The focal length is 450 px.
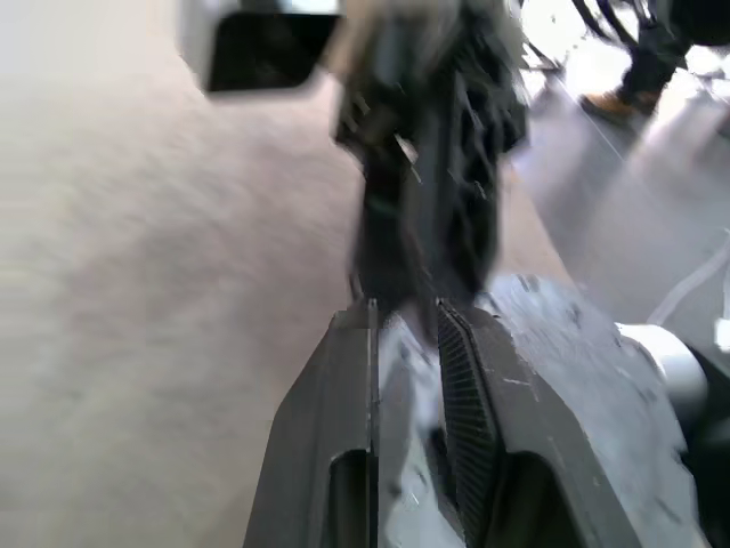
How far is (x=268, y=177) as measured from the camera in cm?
23.3

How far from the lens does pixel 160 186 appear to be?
0.215m

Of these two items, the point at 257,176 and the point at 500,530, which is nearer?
the point at 500,530

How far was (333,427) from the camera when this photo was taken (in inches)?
2.44

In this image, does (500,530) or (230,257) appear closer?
(500,530)

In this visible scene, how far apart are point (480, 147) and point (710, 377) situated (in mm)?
341

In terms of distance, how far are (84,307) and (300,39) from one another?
121 millimetres

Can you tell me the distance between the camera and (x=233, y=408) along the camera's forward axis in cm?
14.6

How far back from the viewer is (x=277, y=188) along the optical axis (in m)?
0.228

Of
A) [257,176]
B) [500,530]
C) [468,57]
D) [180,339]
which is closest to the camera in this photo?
[500,530]

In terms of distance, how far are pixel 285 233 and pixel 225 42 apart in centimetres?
9.0

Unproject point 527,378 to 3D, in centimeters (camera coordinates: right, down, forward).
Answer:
(2.5, 1.6, 7.0)

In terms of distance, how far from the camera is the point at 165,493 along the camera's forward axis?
0.123 meters

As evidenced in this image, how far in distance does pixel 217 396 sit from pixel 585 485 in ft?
0.393

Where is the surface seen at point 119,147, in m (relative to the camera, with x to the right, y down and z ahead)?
(-0.130, -0.068, 0.235)

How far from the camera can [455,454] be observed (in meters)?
0.074

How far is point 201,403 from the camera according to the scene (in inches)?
5.70

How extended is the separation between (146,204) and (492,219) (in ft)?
0.521

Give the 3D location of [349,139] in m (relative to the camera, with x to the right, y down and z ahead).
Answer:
(-0.006, -0.047, 0.154)

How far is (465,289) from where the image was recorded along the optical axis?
0.120 meters

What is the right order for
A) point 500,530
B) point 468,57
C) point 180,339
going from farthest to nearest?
point 180,339 → point 468,57 → point 500,530

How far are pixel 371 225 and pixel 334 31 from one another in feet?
0.209

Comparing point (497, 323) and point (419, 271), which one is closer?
point (497, 323)
